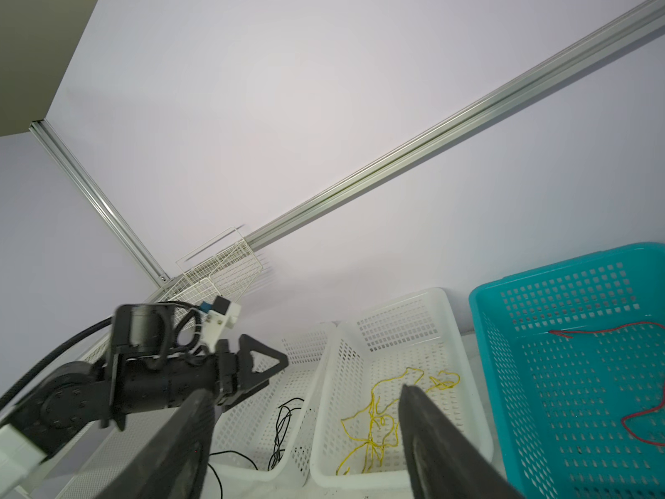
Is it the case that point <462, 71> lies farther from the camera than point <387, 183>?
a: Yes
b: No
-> b
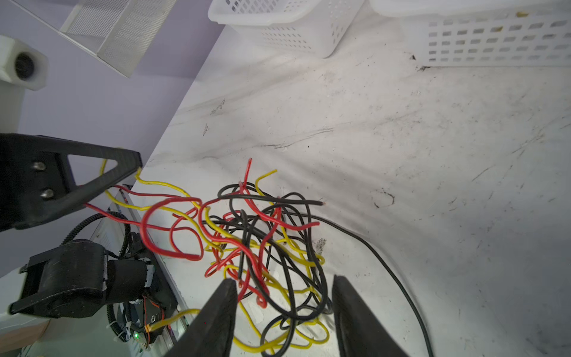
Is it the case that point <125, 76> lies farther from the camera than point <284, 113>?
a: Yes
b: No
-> a
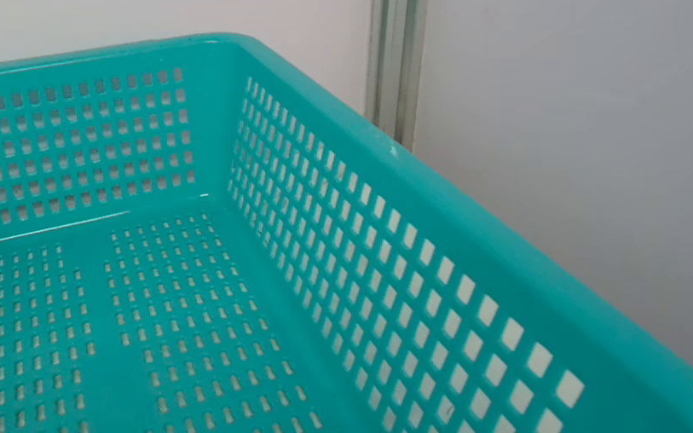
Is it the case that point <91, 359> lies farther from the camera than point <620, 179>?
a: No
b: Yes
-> a
